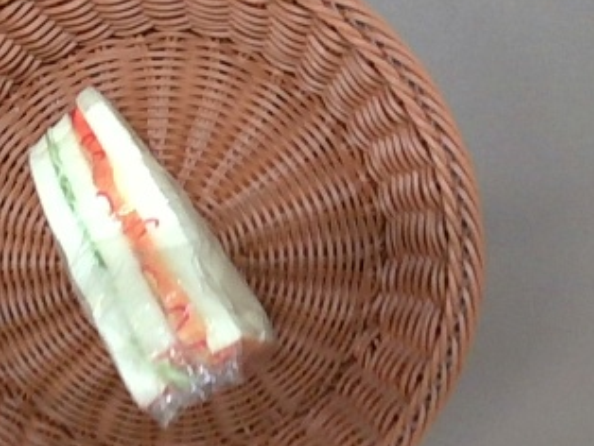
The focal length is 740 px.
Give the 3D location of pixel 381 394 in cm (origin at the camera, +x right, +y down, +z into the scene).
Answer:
(4.0, 8.4, 35.8)

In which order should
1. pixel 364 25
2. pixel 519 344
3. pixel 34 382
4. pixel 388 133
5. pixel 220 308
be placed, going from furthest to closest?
pixel 519 344
pixel 34 382
pixel 388 133
pixel 364 25
pixel 220 308

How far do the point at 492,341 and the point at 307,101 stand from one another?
6.34 inches

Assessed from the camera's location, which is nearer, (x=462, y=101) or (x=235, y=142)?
(x=235, y=142)

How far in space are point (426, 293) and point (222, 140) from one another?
12.0 cm

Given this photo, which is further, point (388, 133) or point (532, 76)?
point (532, 76)

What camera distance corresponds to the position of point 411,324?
354 millimetres

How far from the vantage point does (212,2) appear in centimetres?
32.8

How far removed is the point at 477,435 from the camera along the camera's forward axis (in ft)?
1.32

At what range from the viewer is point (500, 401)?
402 mm

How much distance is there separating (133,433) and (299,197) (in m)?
0.15

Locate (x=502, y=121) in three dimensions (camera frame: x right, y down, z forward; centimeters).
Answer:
(10.1, -5.0, 38.3)

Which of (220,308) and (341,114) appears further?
(341,114)

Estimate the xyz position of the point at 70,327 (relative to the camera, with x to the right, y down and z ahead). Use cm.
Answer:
(-11.5, 5.3, 36.2)

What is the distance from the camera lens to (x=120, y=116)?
320mm

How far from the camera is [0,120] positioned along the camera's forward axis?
0.35 metres

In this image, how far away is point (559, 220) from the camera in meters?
0.39

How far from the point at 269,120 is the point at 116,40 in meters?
0.08

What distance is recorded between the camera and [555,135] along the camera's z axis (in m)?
0.39

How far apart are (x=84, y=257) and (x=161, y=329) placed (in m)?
0.05

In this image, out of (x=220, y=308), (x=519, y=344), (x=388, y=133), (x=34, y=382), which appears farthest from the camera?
(x=519, y=344)

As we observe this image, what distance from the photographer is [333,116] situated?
1.194 ft

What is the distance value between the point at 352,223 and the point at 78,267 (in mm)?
142
